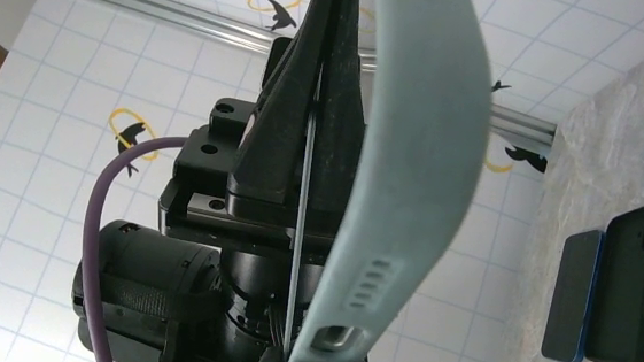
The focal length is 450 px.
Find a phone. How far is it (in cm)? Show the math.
Location: (563, 345)
Endpoints: (560, 360), (582, 234)
Span in the image = sqrt((582 - 560)**2 + (360 - 234)**2) = 128 px
True span ~ 14.4 cm
Distance = focal length * true span / span in the image = 450 * 14.4 / 128 = 50.6 cm
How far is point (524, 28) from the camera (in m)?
0.57
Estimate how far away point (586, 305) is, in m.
0.46
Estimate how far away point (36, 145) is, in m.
0.78
